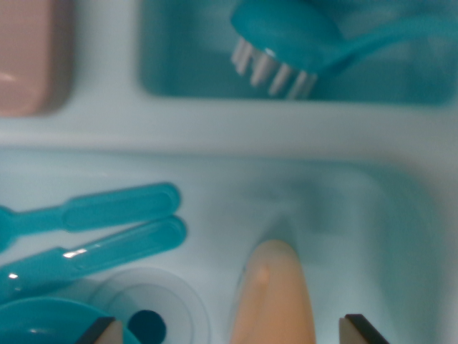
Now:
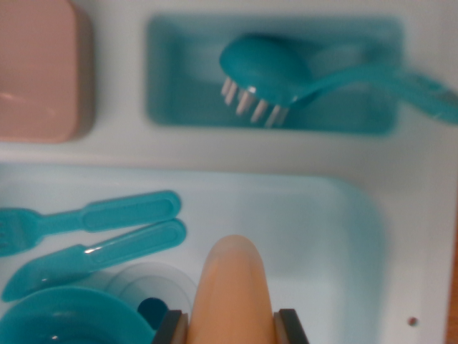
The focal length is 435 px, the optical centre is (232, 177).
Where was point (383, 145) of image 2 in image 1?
[441, 120]
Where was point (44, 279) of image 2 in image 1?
[17, 289]
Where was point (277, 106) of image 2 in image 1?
[303, 72]
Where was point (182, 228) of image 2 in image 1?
[183, 227]
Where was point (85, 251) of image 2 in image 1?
[65, 255]
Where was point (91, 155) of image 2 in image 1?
[68, 133]
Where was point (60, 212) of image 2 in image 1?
[36, 209]
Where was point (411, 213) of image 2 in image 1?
out of view
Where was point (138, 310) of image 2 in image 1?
[128, 326]
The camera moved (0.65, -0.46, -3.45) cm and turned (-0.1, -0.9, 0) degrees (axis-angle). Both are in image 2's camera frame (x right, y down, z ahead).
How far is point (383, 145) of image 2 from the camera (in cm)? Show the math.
In image 1: (441, 120)
Lens distortion: small
Corrected for the turn = (441, 120) rotated by (0.1, 0.9, 0) degrees = (450, 119)
Parallax in x = 450 − 383 = 67 px
Pixels from centre = 450 − 232 = 218 px
Depth = (focal length × move right − pixels from centre × move ahead) / parallax = (435 × 0.65 − 218 × (-3.45)) / 67 = (282.75 − (-752.1)) / 67 = 1034.85 / 67 = 15.4 cm
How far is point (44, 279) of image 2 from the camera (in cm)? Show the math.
In image 1: (17, 289)
Lens distortion: small
Corrected for the turn = (17, 289) rotated by (0.1, 0.9, 0) degrees = (26, 287)
Parallax in x = 26 − 44 = -18 px
Pixels from centre = 26 − 232 = -206 px
Depth = (focal length × move right − pixels from centre × move ahead) / parallax = (435 × 0.65 − (-206) × (-3.45)) / (-18) = (282.75 − 710.7) / (-18) = -427.95 / (-18) = 23.8 cm
